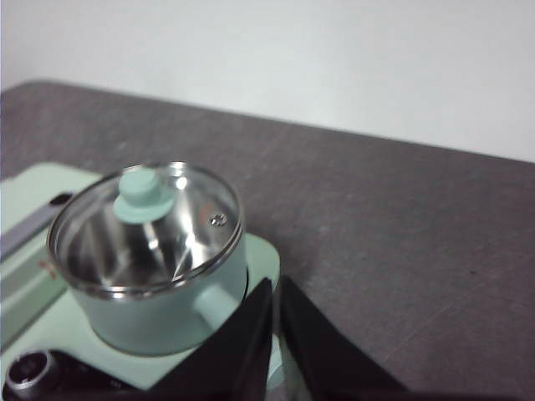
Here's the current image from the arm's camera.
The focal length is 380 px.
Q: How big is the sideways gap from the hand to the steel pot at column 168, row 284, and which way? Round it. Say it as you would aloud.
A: eight centimetres left
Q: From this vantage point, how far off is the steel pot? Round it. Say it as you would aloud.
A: twenty-seven centimetres
